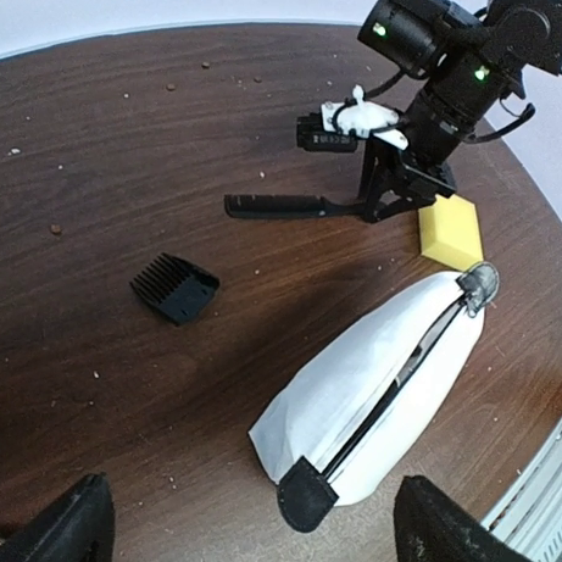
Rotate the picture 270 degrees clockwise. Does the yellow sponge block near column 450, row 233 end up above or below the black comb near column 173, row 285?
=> above
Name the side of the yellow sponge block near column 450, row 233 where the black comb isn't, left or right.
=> right
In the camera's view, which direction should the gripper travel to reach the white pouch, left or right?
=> right
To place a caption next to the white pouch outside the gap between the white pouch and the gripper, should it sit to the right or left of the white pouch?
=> right
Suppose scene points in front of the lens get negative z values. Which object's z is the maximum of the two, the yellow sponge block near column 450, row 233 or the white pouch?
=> the white pouch
